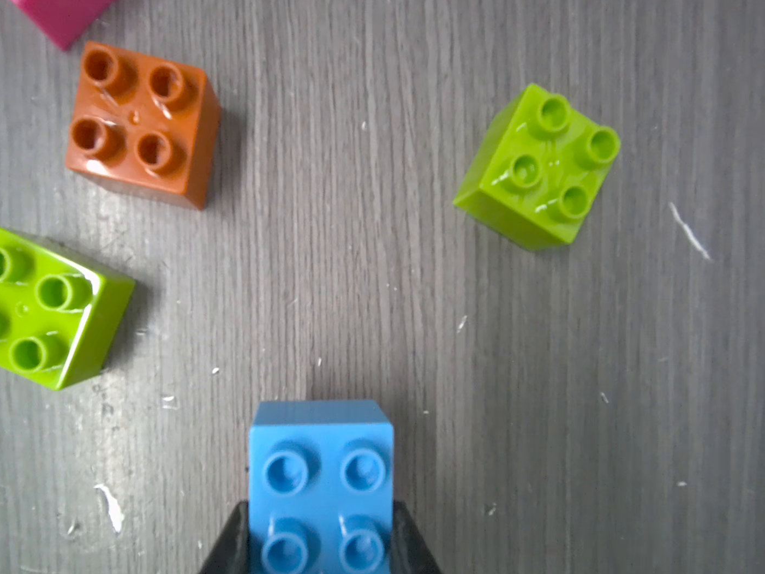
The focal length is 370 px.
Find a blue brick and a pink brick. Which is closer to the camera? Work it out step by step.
Blue brick: at (320, 446), depth ≈ 7.5 cm
Pink brick: at (61, 4), depth ≈ 10.2 cm
Depths: 7.5 < 10.2
Closer: blue brick
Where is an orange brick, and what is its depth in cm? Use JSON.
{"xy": [145, 123], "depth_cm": 9.7}
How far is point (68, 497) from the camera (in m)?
0.117
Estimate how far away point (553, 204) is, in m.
0.101
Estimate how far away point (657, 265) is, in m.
0.126
